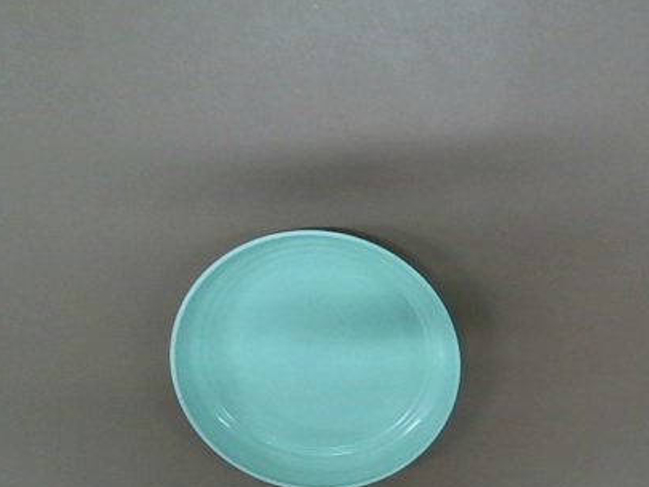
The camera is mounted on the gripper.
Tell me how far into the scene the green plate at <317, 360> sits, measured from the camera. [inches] 18 inches.
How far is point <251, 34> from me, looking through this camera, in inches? 16 inches.
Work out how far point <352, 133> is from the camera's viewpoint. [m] 0.41 metres.
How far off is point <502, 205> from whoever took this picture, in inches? 16 inches.
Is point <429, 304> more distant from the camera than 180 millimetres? Yes.
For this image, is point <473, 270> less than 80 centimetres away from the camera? Yes.
